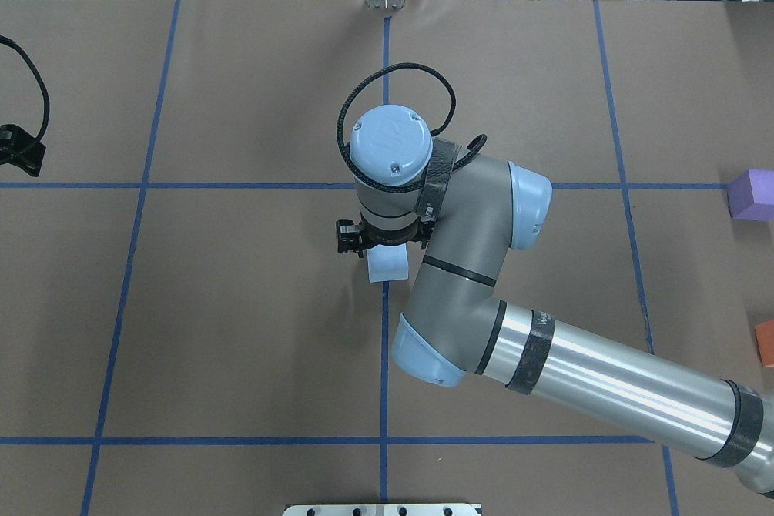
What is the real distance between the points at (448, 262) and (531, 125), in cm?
53.4
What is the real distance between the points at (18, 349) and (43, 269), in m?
0.12
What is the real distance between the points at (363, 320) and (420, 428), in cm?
17.8
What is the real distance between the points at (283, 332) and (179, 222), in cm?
25.2
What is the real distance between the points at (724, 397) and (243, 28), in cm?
96.5
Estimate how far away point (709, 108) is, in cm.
96.6
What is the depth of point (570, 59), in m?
0.99
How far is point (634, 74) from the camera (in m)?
0.98
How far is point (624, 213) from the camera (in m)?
0.89
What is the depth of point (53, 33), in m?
1.00
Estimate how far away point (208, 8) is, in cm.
101.9
